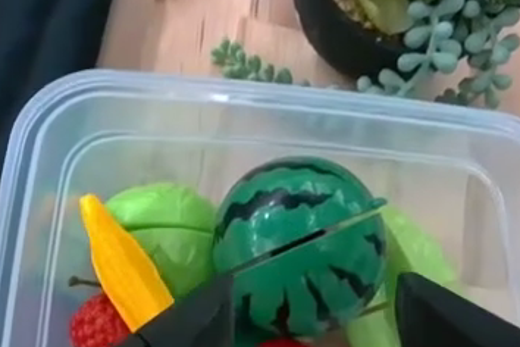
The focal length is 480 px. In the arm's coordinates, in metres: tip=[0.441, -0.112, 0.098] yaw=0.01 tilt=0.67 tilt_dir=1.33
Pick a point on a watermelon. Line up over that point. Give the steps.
Watermelon: pixel (300, 263)
Going straight down, the gripper lands at: (290, 313)
Gap right in the image ≈ 0.002 m
Gap up in the image ≈ 0.014 m
Image right, in the arm's axes = (cos(yaw), sin(yaw)) = (cos(0.01), sin(0.01)) = (1.000, 0.010)
Image up, in the arm's axes = (-sin(yaw), cos(yaw)) = (-0.010, 1.000)
Move = gap right × image right + gap up × image up = 0.002 × (1.000, 0.010) + 0.014 × (-0.010, 1.000) = (0.002, 0.014) m
Target = tip + move = (0.441, -0.112) + (0.002, 0.014) = (0.443, -0.098) m
Length of the move = √(0.002² + 0.014²) = 0.014 m
Lined up before the move (within 0.02 m)? 0.014 < 0.02, so yes
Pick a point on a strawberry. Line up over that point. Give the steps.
Strawberry: pixel (99, 324)
Going straight down, the gripper lands at: (290, 313)
Gap right in the image ≈ -0.059 m
Gap up in the image ≈ -0.002 m
Image right, in the arm's axes = (cos(yaw), sin(yaw)) = (cos(0.01), sin(0.01)) = (1.000, 0.010)
Image up, in the arm's axes = (-sin(yaw), cos(yaw)) = (-0.010, 1.000)
Move = gap right × image right + gap up × image up = -0.059 × (1.000, 0.010) + (-0.002) × (-0.010, 1.000) = (-0.059, -0.003) m
Target = tip + move = (0.441, -0.112) + (-0.059, -0.003) = (0.382, -0.115) m
Length of the move = √((-0.059)² + (-0.003)²) = 0.059 m
Lined up before the move (within 0.02 m)? 0.059 ≥ 0.02, so no
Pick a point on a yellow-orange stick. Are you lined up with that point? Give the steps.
Yellow-orange stick: pixel (125, 263)
Going straight down, the gripper lands at: (290, 313)
Gap right in the image ≈ -0.052 m
Gap up in the image ≈ 0.017 m
Image right, in the arm's axes = (cos(yaw), sin(yaw)) = (cos(0.01), sin(0.01)) = (1.000, 0.010)
Image up, in the arm's axes = (-sin(yaw), cos(yaw)) = (-0.010, 1.000)
Move = gap right × image right + gap up × image up = -0.052 × (1.000, 0.010) + 0.017 × (-0.010, 1.000) = (-0.052, 0.016) m
Target = tip + move = (0.441, -0.112) + (-0.052, 0.016) = (0.389, -0.096) m
Length of the move = √((-0.052)² + 0.016²) = 0.054 m
Lined up (within 0.02 m)? 0.054 ≥ 0.02, so no
